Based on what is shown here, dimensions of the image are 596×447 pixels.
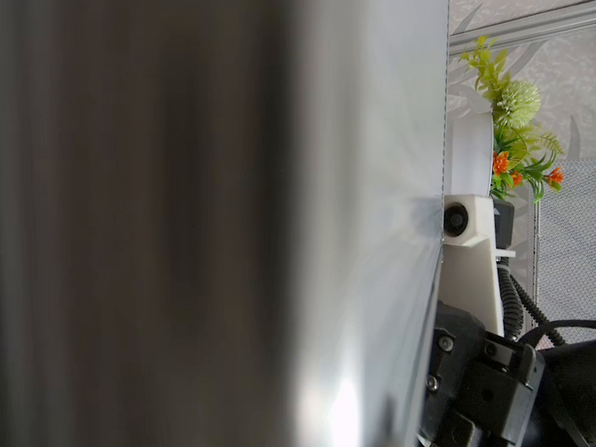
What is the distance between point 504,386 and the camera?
14.8 centimetres

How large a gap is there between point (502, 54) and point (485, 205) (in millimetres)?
322

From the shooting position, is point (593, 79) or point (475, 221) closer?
point (475, 221)

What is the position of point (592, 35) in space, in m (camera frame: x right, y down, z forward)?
(0.552, -0.330, 0.548)

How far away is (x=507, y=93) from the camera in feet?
1.303

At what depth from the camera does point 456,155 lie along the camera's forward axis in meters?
0.421

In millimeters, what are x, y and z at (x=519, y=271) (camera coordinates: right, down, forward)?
(457, 92, 605)

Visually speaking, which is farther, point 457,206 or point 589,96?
point 589,96

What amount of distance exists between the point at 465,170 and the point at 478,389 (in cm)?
33.8

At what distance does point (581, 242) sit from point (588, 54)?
0.333m

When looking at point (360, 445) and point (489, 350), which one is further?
point (489, 350)

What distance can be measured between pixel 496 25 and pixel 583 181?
0.333m

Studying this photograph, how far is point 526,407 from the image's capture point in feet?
0.490

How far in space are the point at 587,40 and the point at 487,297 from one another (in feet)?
2.207

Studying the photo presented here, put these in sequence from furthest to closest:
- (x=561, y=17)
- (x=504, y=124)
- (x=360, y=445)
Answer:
(x=561, y=17) → (x=504, y=124) → (x=360, y=445)

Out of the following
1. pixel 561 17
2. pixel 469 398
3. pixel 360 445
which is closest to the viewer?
pixel 360 445

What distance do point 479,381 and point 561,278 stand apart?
0.593 metres

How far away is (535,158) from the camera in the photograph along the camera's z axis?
1.424 ft

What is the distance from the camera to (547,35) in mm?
571

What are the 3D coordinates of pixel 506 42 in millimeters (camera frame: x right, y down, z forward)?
(428, -349, 597)

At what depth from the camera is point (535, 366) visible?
0.153 metres

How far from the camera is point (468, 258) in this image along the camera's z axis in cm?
19.1

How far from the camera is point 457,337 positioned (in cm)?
15.9
